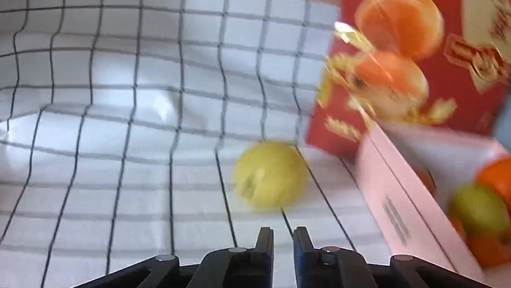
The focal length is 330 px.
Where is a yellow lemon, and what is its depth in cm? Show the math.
Position in the image: (271, 175)
Opposite edges: (232, 175), (306, 175)
Span in pixels = 306 - 232 = 74 px
Physical span: about 6.2 cm
Distance = focal length * physical span / span in pixels = 330 * 6.2 / 74 = 27.6 cm
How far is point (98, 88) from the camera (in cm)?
28.2
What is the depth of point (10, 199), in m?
0.21
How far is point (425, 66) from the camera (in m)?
0.31
